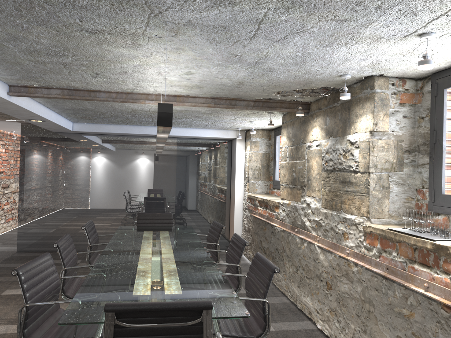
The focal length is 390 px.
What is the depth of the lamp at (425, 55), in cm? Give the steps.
Edges: (427, 32), (426, 70)
True size ≈ 19.7 cm
Size in pixels = √((427 - 426)² + (70 - 32)²) = 38 px
Distance from the camera = focal length × true size / size in pixels = 390 × 19.7 / 38 = 202.2 cm
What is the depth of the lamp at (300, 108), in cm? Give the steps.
Edges: (300, 100), (300, 116)
True size ≈ 15.8 cm
Size in pixels = 116 - 100 = 16 px
Distance from the camera = focal length × true size / size in pixels = 390 × 15.8 / 16 = 385.1 cm
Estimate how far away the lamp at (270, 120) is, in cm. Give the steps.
Edges: (270, 112), (270, 126)
True size ≈ 17.0 cm
Size in pixels = 126 - 112 = 14 px
Distance from the camera = focal length × true size / size in pixels = 390 × 17.0 / 14 = 473.6 cm
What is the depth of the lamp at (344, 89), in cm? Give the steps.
Edges: (345, 74), (344, 100)
True size ≈ 19.1 cm
Size in pixels = √((345 - 344)² + (100 - 74)²) = 26 px
Distance from the camera = focal length × true size / size in pixels = 390 × 19.1 / 26 = 286.5 cm
